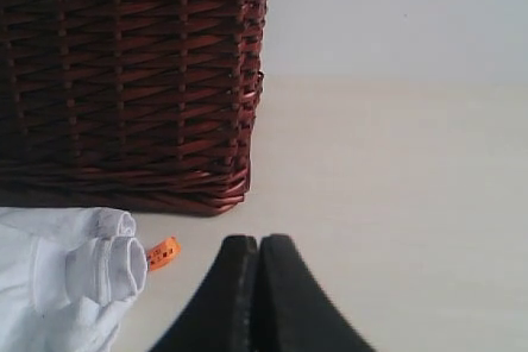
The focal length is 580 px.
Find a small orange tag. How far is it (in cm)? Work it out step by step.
Pixel: (163, 253)
Endpoints: (148, 262), (179, 244)
Apparent size = √((179 − 148)² + (262 − 244)²) = 36 px
Physical size ≈ 2.4 cm
Depth = focal length × physical size ÷ apparent size = 580 × 2.4 ÷ 36 = 38.7 cm
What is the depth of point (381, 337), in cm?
34.9
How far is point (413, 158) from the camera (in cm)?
52.8
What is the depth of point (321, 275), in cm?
39.4
